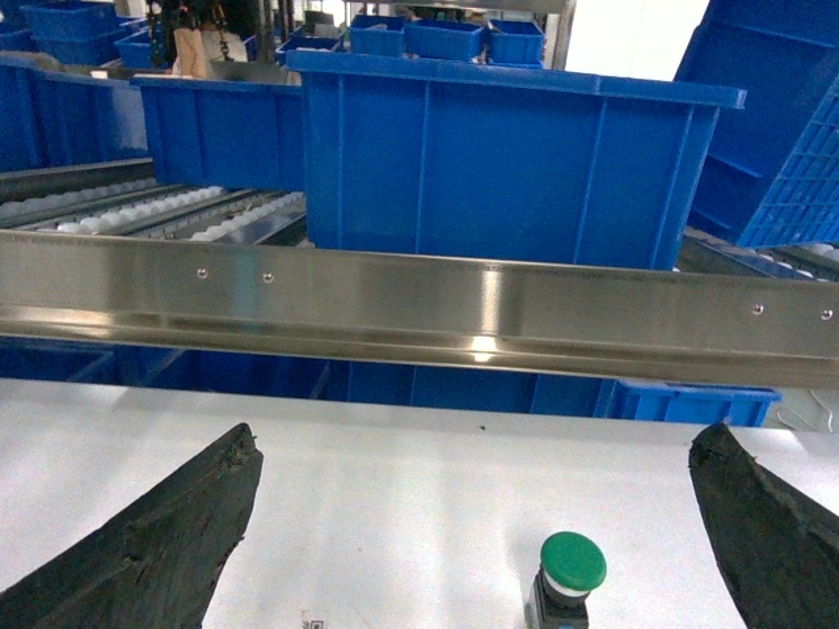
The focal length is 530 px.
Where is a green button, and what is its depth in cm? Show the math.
Location: (572, 557)
Edge pixels: (542, 561), (604, 561)
Span in pixels = 604 - 542 = 62 px
True span ~ 3.7 cm
Distance = focal length * true span / span in pixels = 530 * 3.7 / 62 = 31.6 cm
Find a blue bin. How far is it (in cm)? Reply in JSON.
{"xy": [205, 138], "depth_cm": 86.7}
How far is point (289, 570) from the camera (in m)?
0.371
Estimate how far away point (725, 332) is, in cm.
44.3
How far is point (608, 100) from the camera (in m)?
0.390
